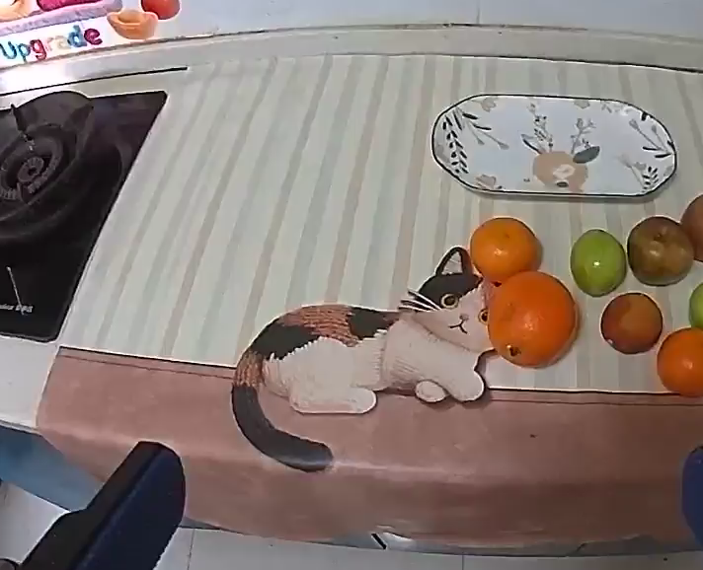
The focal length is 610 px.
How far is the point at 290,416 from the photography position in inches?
20.84

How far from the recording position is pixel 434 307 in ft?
1.86

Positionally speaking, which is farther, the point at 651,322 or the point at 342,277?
the point at 342,277

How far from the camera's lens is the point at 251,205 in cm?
67.2

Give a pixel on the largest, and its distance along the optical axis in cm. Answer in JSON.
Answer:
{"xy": [533, 319], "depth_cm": 48.0}

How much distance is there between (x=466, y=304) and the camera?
1.849ft

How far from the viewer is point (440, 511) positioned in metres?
0.54

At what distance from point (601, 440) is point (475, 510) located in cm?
13.4

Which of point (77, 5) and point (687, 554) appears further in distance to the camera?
point (687, 554)

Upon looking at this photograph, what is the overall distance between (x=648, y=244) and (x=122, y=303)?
0.54 meters

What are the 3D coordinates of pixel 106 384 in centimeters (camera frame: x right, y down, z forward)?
(-25.1, 10.0, 57.5)

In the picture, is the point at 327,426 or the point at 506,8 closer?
the point at 327,426

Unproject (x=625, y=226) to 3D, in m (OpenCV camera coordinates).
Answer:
(0.284, -0.061, 0.583)

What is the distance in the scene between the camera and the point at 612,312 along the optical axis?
0.49 metres

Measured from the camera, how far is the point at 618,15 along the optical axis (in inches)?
26.56

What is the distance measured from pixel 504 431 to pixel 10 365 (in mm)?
531

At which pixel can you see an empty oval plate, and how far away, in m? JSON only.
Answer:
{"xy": [556, 146], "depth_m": 0.647}

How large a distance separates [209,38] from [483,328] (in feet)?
1.91

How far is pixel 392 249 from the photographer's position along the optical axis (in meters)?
0.61
